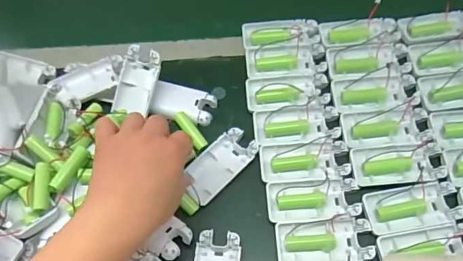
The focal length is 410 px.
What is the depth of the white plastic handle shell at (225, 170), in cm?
45.3
